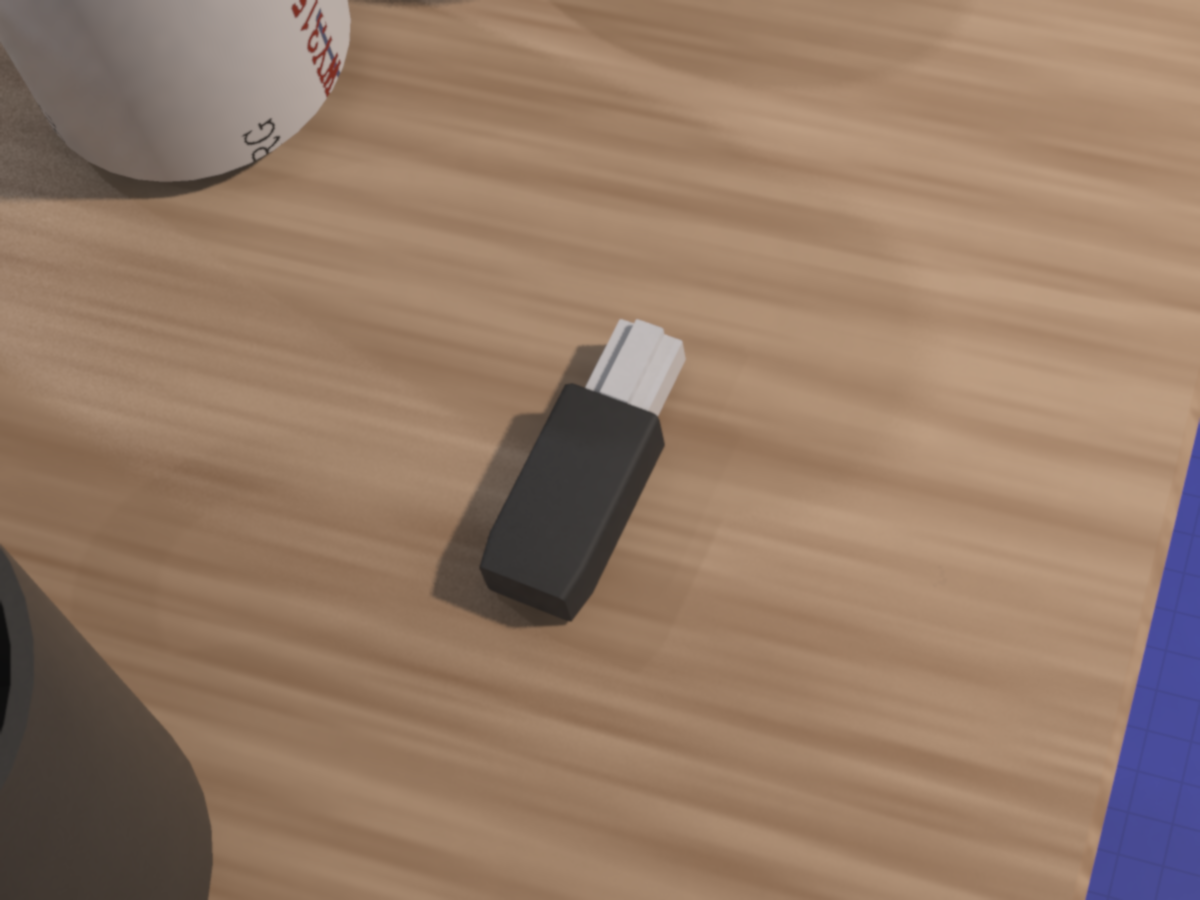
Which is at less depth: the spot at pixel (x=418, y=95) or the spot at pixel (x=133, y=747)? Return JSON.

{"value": "spot at pixel (x=133, y=747)"}

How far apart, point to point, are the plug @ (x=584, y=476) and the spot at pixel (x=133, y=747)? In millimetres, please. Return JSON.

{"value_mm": 87}

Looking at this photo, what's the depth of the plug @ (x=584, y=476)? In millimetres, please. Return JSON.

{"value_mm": 387}

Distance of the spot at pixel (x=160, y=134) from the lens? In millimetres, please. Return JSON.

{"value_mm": 414}

